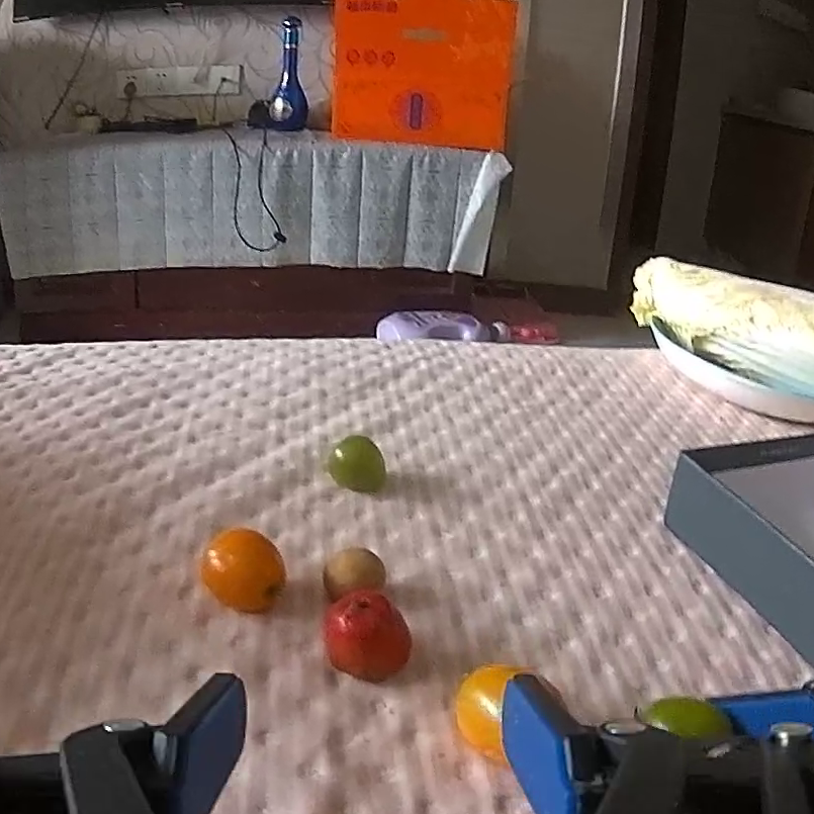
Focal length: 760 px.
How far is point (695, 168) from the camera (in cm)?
314.2
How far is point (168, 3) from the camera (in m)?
1.613
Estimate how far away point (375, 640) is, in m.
0.259
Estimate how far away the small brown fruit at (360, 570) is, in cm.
29.9
